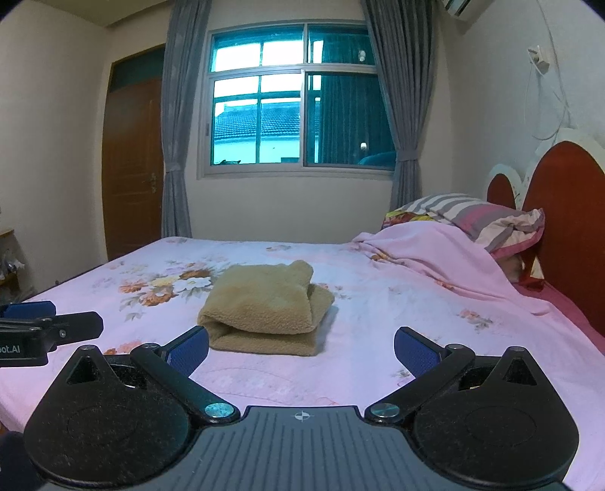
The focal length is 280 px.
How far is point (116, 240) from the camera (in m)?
2.291
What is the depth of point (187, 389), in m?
0.065
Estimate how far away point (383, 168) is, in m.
1.996
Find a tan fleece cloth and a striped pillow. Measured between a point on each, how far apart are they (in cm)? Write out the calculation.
Tan fleece cloth: pixel (263, 309), depth ≈ 51.3 cm
Striped pillow: pixel (505, 230), depth ≈ 80.7 cm
Gap across the image ≈ 80.7 cm
Depth gap = 80.7 - 51.3 = 29.4 cm
Distance = sqrt(gap across the image^2 + depth gap^2) = sqrt(80.7^2 + 29.4^2) = 85.9 cm
